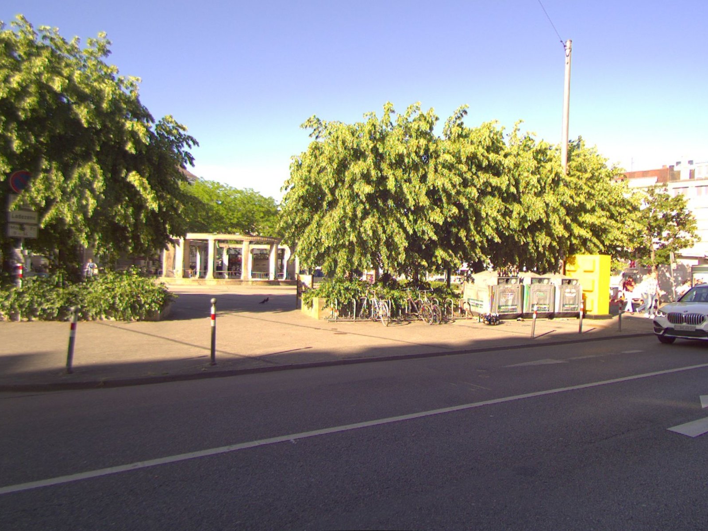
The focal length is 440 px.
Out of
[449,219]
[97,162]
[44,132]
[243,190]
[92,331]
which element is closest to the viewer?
[92,331]

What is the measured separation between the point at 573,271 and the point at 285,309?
11.7 metres

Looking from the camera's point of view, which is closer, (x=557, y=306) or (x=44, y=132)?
(x=44, y=132)

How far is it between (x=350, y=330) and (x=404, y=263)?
4496 millimetres

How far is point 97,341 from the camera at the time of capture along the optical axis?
866 cm

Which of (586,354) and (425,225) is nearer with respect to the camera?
(586,354)

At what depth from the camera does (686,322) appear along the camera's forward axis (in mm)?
10502

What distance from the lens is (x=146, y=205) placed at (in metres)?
12.1

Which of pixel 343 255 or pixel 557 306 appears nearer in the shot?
pixel 343 255

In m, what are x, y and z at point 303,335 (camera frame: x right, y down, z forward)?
(-1.12, 1.53, 9.92)

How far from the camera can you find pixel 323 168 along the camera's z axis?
14.5 meters

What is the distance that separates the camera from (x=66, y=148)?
1154 centimetres

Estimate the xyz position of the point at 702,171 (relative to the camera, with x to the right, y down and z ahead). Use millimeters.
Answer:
(52711, -13585, 63296)

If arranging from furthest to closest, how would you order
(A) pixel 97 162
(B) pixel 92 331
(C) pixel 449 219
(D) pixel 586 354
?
(C) pixel 449 219, (A) pixel 97 162, (B) pixel 92 331, (D) pixel 586 354

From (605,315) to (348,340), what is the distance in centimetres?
1206

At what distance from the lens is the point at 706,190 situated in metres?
62.2

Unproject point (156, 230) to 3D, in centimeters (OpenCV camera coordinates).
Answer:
(-587, -100, 1334)

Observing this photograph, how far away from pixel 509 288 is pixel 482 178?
12.5 ft

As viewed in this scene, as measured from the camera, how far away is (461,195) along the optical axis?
14.3 metres

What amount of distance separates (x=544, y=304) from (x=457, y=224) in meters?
4.21

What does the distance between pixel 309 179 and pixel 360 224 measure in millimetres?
2129

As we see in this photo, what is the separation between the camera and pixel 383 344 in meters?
9.39

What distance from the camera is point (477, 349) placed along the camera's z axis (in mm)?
9374
